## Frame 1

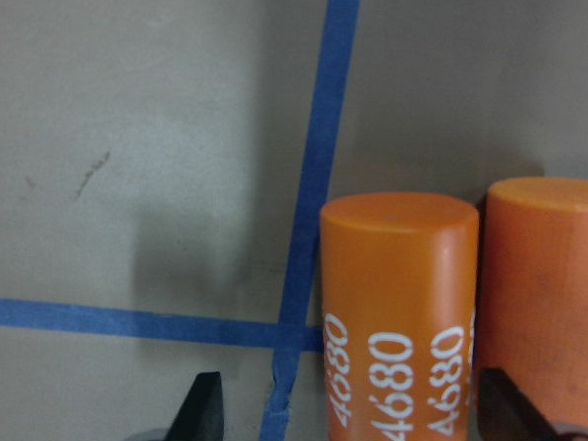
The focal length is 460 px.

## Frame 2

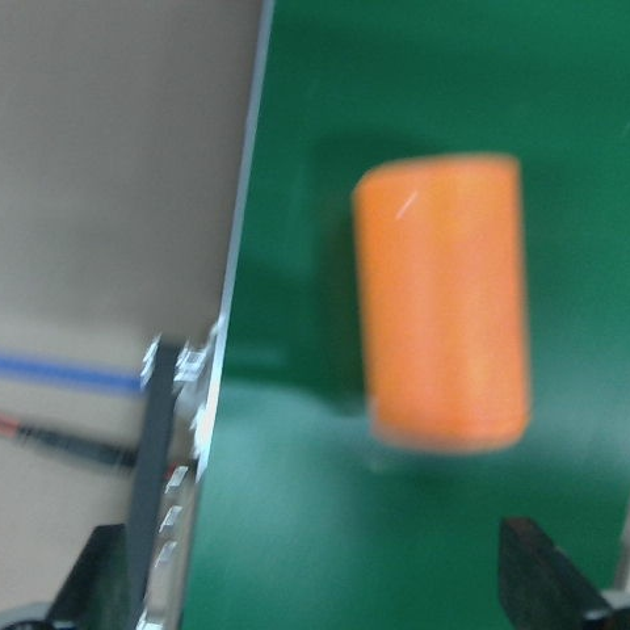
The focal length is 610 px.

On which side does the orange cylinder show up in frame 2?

right

